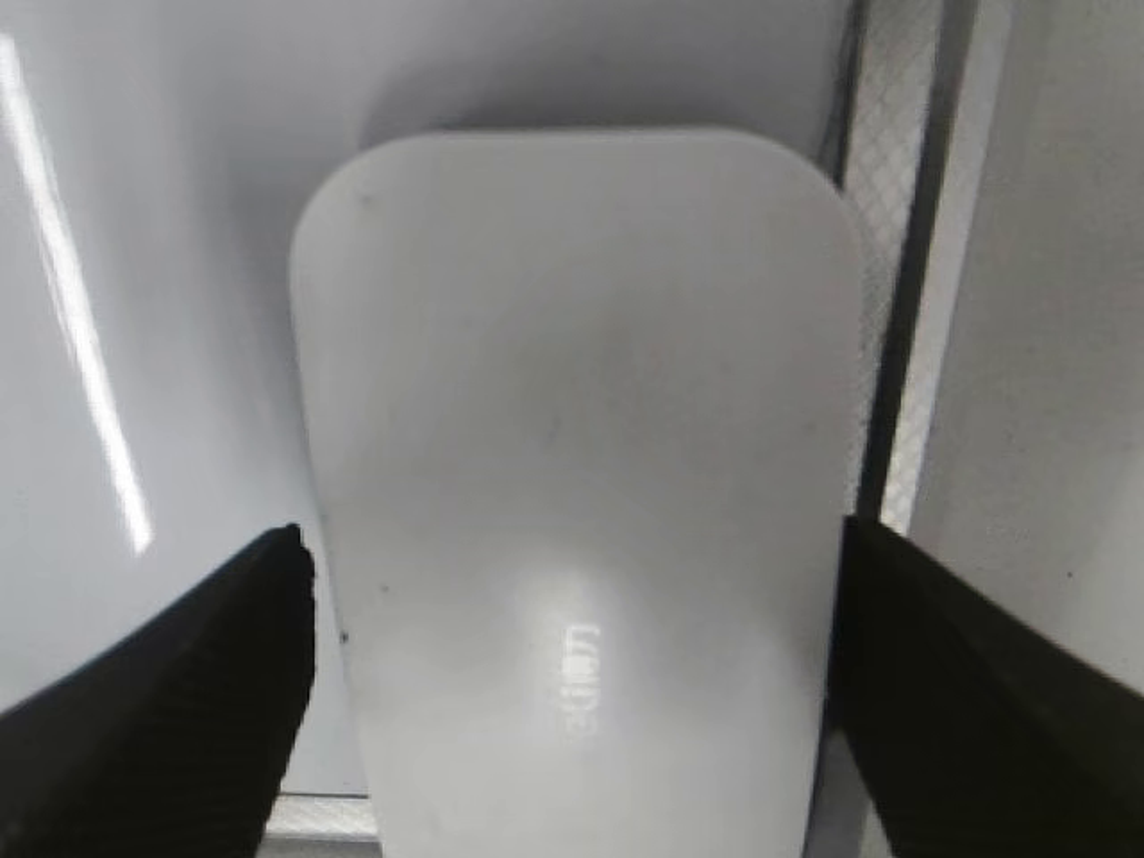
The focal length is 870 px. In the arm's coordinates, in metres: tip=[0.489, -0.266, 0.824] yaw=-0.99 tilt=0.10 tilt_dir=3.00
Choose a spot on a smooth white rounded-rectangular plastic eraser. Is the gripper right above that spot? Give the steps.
Smooth white rounded-rectangular plastic eraser: at (572, 485)
Going straight down, the gripper lands at: (567, 580)
Gap right in the image ≈ 0.001 m
Gap up in the image ≈ 0.022 m
Image right, in the arm's axes = (cos(yaw), sin(yaw)) = (cos(-0.99), sin(-0.99)) = (0.549, -0.836)
Image up, in the arm's axes = (-sin(yaw), cos(yaw)) = (0.836, 0.549)
Move = gap right · image right + gap up · image up = 0.001 · (0.549, -0.836) + 0.022 · (0.836, 0.549) = (0.019, 0.011) m
Goal = tip + move = (0.489, -0.266) + (0.019, 0.011) = (0.508, -0.255) m
Distance to move = √(0.019² + 0.011²) = 0.022 m
Lined up (within 0.02 m)? 0.022 ≥ 0.02, so no
